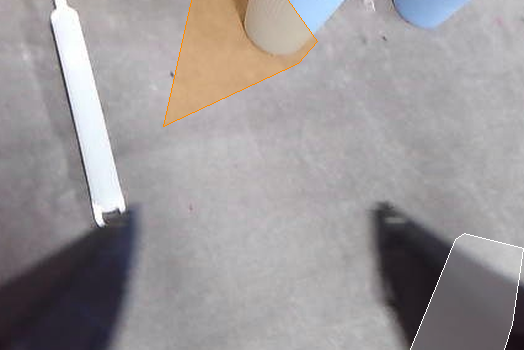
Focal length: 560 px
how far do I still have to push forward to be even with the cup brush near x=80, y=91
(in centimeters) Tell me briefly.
Roughly 24.1 cm.
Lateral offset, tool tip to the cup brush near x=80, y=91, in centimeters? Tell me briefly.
Estimate: 11.8 cm left.
